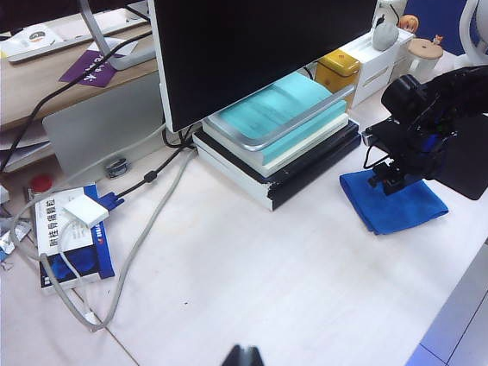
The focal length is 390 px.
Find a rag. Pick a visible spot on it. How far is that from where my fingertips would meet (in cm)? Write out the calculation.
Where the fingertips would meet: pixel (245, 351), depth ≈ 9.5 cm
Rag: pixel (395, 202), depth ≈ 76.0 cm
Forward = object depth - fingertip depth = 76.0 - 9.5 = 66.5 cm
Right of the fingertips ≈ 22.6 cm
Down from the fingertips ≈ -2.2 cm
Total distance = √(forward² + right² + down²) = √(66.5² + 22.6² + (-2.2)²) = 70.3 cm
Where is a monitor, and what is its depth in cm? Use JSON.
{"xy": [258, 47], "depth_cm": 61.1}
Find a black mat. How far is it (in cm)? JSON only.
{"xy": [483, 154], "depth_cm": 89.8}
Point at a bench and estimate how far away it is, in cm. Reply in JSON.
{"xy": [284, 280], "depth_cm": 62.9}
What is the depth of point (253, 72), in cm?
63.4
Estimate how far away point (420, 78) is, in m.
1.099
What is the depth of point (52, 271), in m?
0.572
